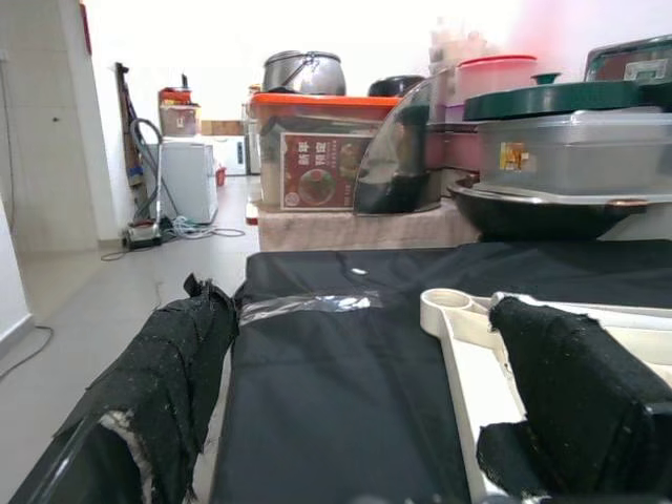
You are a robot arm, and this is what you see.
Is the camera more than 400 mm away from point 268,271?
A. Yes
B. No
A. Yes
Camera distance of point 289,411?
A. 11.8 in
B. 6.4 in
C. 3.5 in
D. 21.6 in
A. 11.8 in
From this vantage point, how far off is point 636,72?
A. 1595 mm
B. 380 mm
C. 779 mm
C. 779 mm
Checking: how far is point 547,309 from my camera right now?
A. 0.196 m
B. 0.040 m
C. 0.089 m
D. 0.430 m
C. 0.089 m
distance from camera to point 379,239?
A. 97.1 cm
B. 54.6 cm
A. 97.1 cm
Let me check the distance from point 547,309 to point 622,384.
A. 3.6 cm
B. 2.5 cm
B. 2.5 cm
